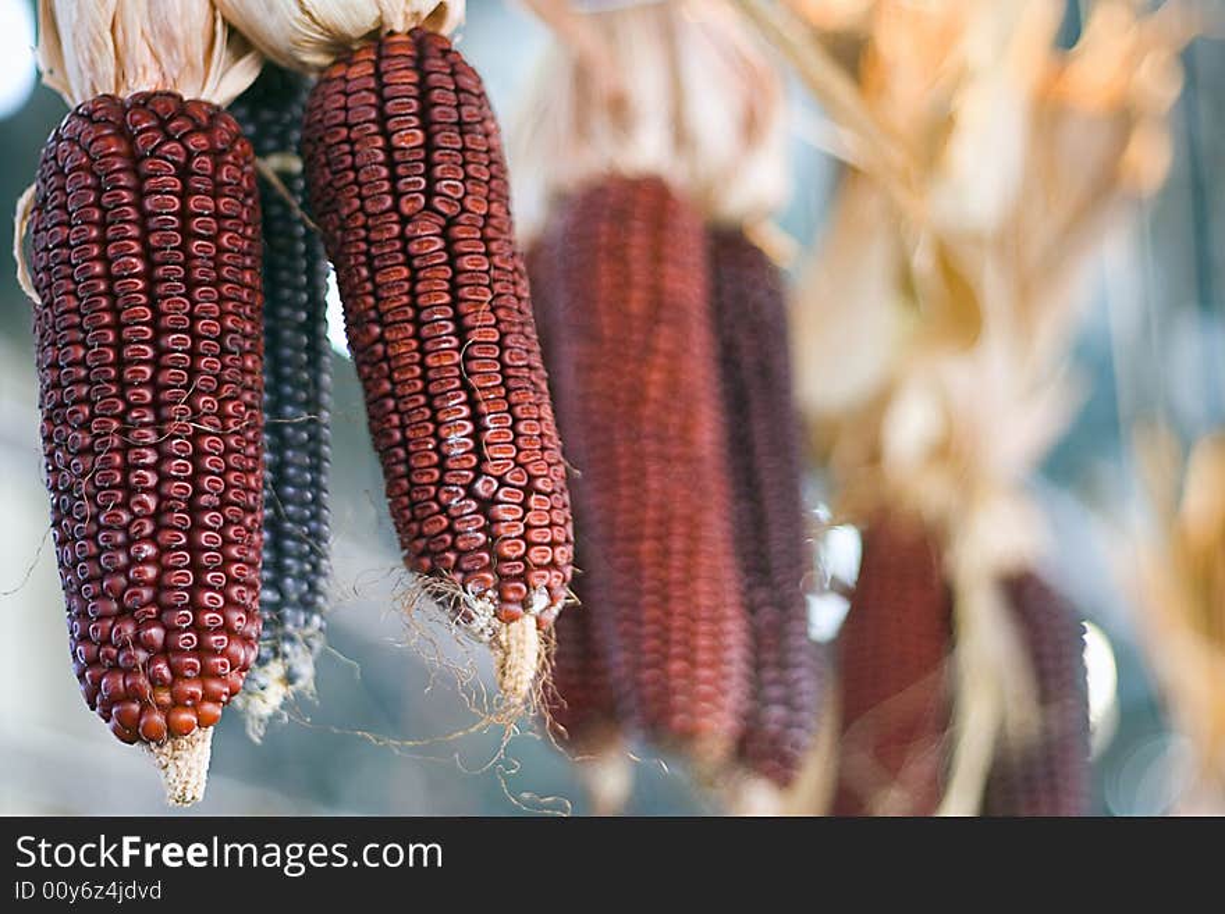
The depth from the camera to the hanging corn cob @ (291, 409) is 0.538m.
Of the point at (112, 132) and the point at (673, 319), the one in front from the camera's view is the point at (112, 132).
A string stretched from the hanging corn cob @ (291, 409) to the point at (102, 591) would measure 0.077m.
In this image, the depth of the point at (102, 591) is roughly 0.481m.
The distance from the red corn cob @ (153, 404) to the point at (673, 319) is 0.245m.
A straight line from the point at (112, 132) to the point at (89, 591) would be 0.107m long.
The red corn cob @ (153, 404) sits 0.491m from the camera.
